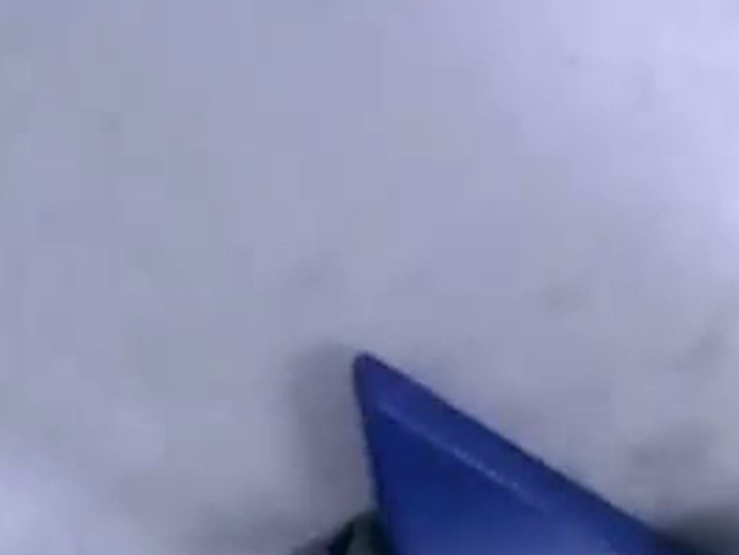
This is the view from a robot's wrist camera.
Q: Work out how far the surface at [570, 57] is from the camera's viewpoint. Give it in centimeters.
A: Around 10.0 cm
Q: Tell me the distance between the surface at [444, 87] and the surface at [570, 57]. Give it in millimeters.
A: Around 10 mm
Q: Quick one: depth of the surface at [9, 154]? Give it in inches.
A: Around 4.2 in
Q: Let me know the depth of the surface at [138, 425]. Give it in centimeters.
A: Around 11.4 cm
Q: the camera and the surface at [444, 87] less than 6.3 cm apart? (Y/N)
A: N
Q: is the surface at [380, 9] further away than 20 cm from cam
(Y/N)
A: N
